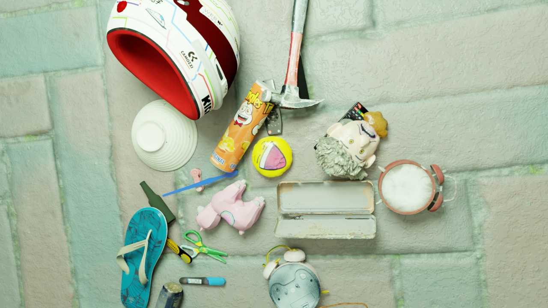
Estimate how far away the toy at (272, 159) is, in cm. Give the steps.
Edges: (272, 135), (272, 177)
Actual span across the view ≈ 9.5 cm
Span in pixels = 177 - 135 = 42 px
Focal length ≈ 390 px
Depth = focal length * actual span / span in pixels = 390 * 9.5 / 42 = 88.2 cm
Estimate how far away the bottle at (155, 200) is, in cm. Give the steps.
Edges: (139, 183), (174, 220)
Actual span across the view ≈ 12.5 cm
Span in pixels = sqrt((174 - 139)^2 + (220 - 183)^2) = 51 px
Depth = focal length * actual span / span in pixels = 390 * 12.5 / 51 = 95.6 cm
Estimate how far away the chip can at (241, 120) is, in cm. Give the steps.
Edges: (272, 80), (218, 168)
Actual span across the view ≈ 23.2 cm
Span in pixels = sqrt((272 - 218)^2 + (168 - 80)^2) = 103 px
Depth = focal length * actual span / span in pixels = 390 * 23.2 / 103 = 87.8 cm
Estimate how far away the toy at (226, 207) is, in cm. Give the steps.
Edges: (197, 207), (263, 207)
Actual span across the view ≈ 15.3 cm
Span in pixels = 263 - 197 = 66 px
Depth = focal length * actual span / span in pixels = 390 * 15.3 / 66 = 90.4 cm
